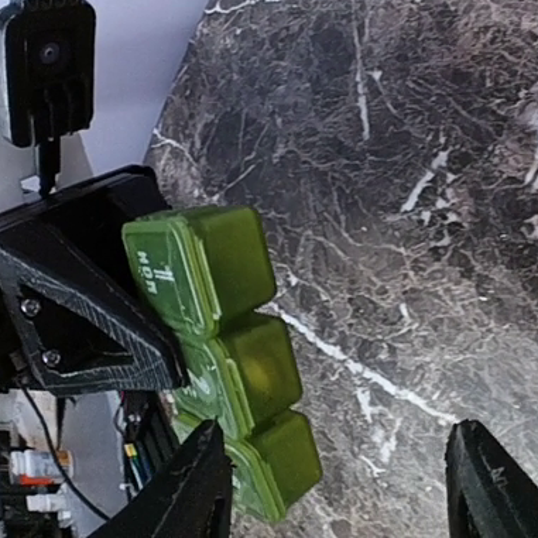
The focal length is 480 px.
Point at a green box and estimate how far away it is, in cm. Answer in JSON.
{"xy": [201, 263], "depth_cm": 10.4}
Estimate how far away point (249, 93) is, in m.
0.403
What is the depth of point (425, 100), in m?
0.254
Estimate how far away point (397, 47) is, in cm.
27.8
